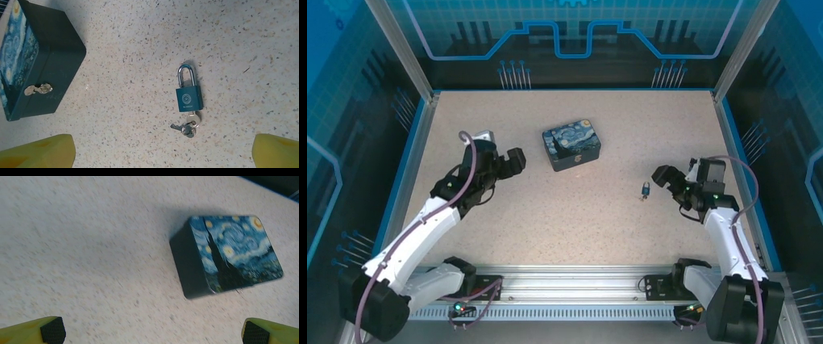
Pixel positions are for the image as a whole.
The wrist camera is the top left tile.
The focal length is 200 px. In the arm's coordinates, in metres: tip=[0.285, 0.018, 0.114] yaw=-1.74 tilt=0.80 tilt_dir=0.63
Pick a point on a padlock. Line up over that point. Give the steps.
Padlock: at (189, 98)
Spot straight below the gripper: (232, 114)
Gap right in the image ≈ -0.038 m
Gap up in the image ≈ 0.015 m
Image right, in the arm's axes = (cos(yaw), sin(yaw)) = (cos(-1.74), sin(-1.74)) = (-0.168, -0.986)
Image up, in the arm's axes = (-sin(yaw), cos(yaw)) = (0.986, -0.168)
Move = gap right × image right + gap up × image up = -0.038 × (-0.168, -0.986) + 0.015 × (0.986, -0.168) = (0.021, 0.035) m
New position = tip + move = (0.285, 0.018) + (0.021, 0.035) = (0.306, 0.053) m
Length of the move = √(0.021² + 0.035²) = 0.041 m
Lined up before moving (within 0.02 m)? 0.041 ≥ 0.02, so no
